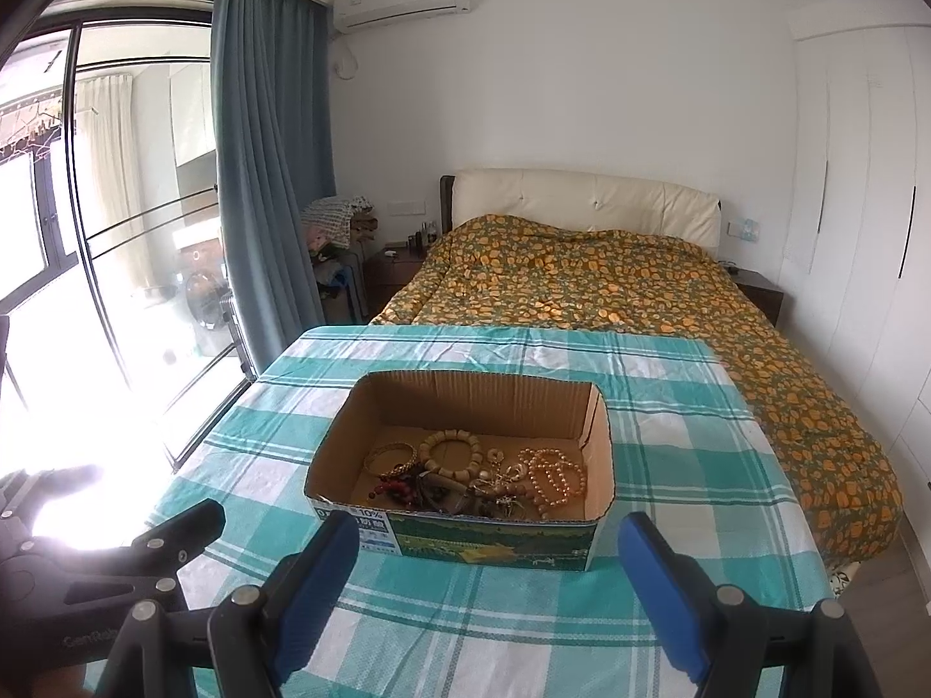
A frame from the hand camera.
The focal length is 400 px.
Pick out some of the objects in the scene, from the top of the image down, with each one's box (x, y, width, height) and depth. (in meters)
- bed: [374, 170, 529, 401]; 1.964 m
- brown nightstand: [363, 247, 63, 73]; 2.401 m
- brown nightstand: [729, 269, 55, 58]; 1.960 m
- cardboard box: [305, 371, 309, 200]; 0.496 m
- beige beaded bracelet: [418, 429, 65, 54]; 0.455 m
- pearl necklace: [519, 448, 68, 71]; 0.450 m

